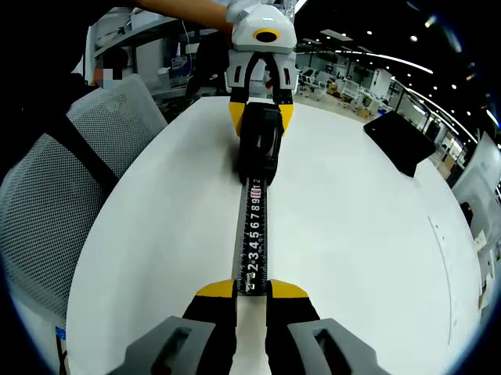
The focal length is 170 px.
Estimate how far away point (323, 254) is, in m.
0.15
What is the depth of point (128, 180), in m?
0.19
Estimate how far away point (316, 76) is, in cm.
327.2
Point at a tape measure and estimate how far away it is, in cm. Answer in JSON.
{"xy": [253, 263], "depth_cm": 12.7}
